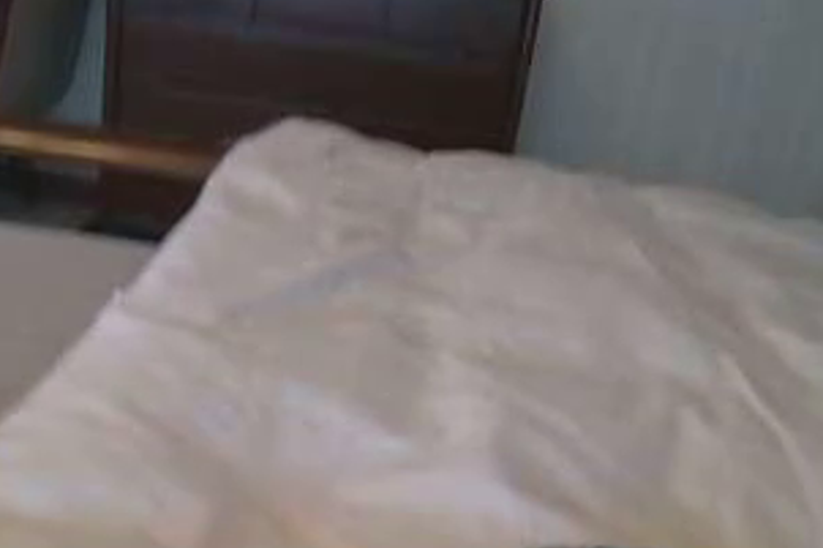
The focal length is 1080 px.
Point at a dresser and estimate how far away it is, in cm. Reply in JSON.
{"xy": [235, 31], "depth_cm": 292.0}
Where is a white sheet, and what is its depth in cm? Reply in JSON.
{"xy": [393, 372], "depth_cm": 68.5}
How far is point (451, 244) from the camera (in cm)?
106.0
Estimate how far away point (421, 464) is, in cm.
56.9
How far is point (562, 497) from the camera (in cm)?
55.8
